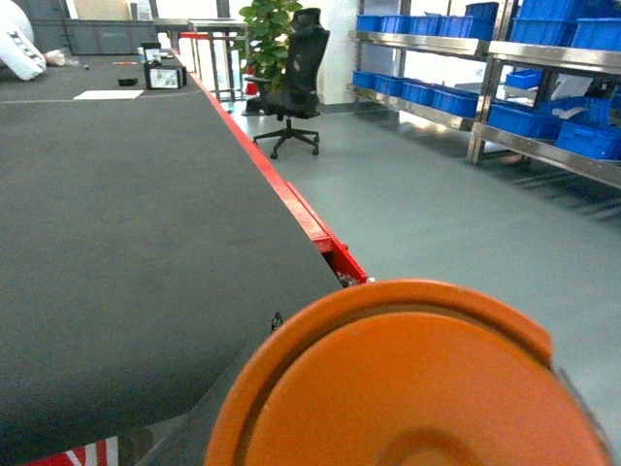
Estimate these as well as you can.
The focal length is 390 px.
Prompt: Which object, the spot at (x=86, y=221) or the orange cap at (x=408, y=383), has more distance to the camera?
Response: spot at (x=86, y=221)

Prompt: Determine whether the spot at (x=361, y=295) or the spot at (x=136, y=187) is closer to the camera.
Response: spot at (x=361, y=295)

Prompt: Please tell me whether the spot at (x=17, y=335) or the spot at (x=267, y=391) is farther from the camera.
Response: spot at (x=17, y=335)

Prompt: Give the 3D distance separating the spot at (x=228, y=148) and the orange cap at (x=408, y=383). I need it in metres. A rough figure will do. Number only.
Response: 0.93

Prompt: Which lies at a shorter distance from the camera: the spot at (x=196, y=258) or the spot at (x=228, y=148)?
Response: spot at (x=196, y=258)

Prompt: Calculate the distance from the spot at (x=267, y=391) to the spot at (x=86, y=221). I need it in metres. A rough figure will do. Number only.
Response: 0.65

